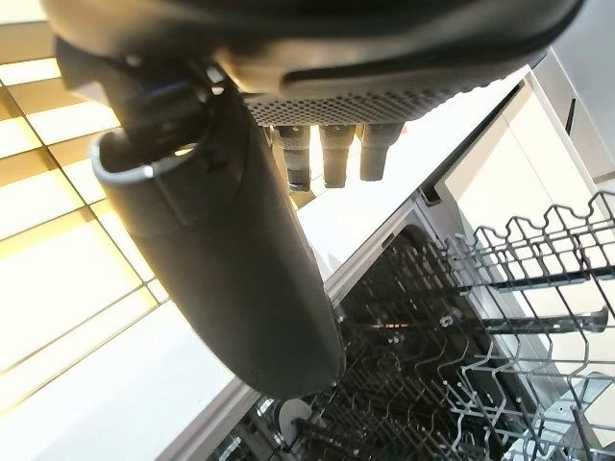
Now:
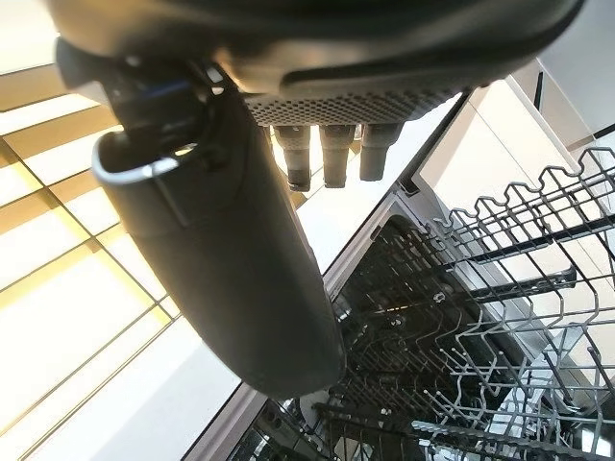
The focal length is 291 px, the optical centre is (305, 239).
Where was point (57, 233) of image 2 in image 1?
[53, 194]
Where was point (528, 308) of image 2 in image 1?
[547, 348]
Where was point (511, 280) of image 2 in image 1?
[531, 314]
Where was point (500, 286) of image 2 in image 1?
[516, 319]
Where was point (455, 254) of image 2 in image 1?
[473, 276]
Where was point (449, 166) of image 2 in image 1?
[476, 179]
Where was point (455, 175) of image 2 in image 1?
[482, 190]
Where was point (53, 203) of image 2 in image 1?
[51, 164]
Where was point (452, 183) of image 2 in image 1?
[477, 198]
